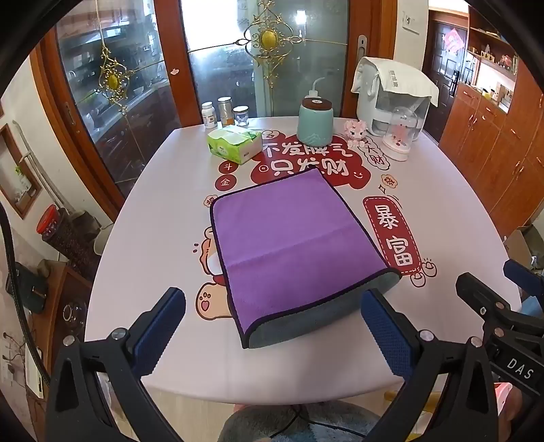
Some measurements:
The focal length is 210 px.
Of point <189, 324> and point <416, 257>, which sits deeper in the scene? Point <416, 257>
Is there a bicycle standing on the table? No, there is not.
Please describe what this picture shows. Two black robotic arms reach over a pale table on which a purple cloth with a dark border is spread out, with assorted household items standing at the far edge.
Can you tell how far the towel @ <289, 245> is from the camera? 393 millimeters
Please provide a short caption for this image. Robot arms over a purple cloth
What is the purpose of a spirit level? A spirit level is used to check whether a surface is horizontal or vertical.
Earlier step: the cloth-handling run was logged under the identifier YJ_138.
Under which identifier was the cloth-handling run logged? The cloth-handling run was logged under the identifier YJ_138.
